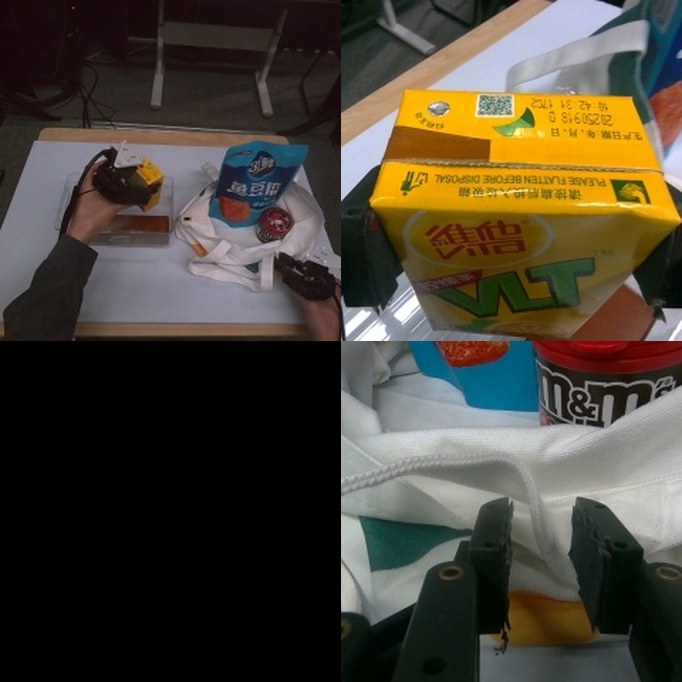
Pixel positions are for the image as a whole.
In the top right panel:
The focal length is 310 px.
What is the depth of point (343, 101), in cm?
139.5
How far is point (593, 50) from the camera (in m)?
0.209
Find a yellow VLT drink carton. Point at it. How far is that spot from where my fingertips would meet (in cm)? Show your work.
Where the fingertips would meet: at (505, 191), depth ≈ 11.4 cm
Yellow VLT drink carton: at (523, 235), depth ≈ 7.4 cm
Ahead = object depth − fingertip depth = 7.4 − 11.4 = -4.0 cm
Right of the fingertips ≈ 0.1 cm
Down from the fingertips ≈ 0.8 cm
Straight-line distance = √(ahead² + right² + down²) = √((-4.0)² + 0.1² + 0.8²) = 4.1 cm
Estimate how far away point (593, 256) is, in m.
0.080
